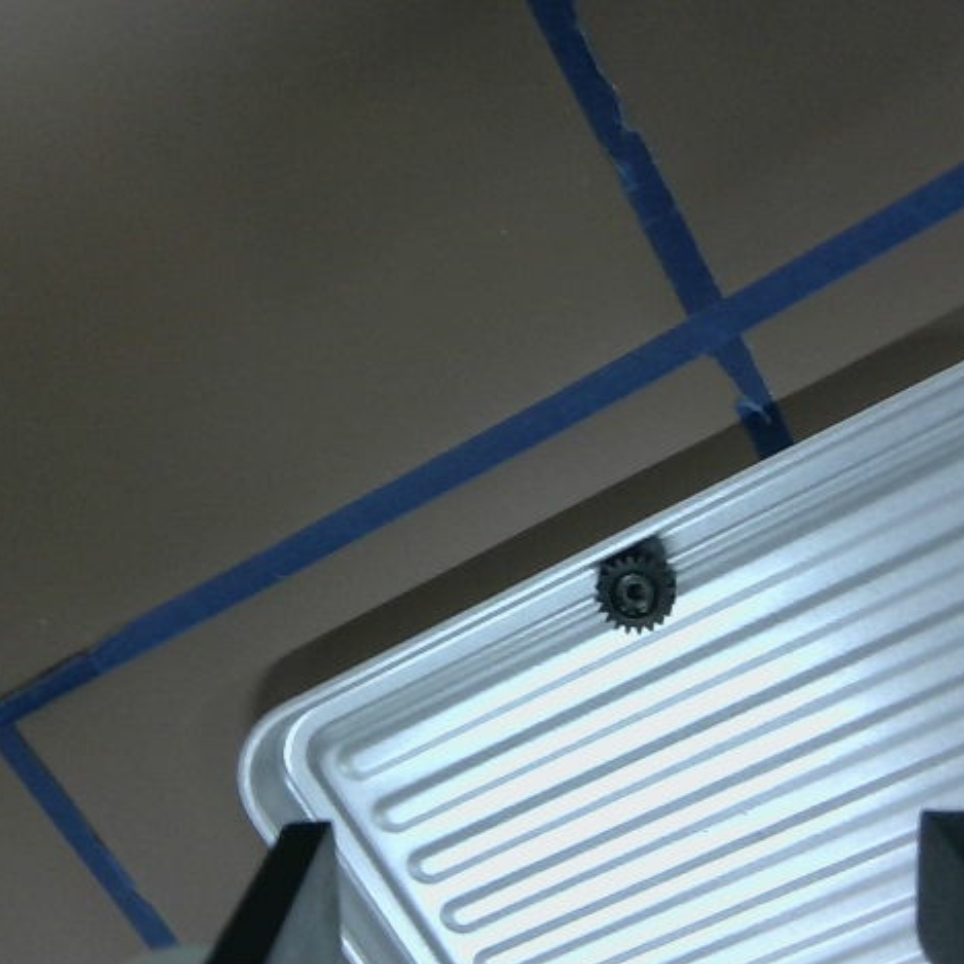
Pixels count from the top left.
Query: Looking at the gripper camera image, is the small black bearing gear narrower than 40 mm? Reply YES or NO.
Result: YES
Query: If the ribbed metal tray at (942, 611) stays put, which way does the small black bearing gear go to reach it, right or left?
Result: right
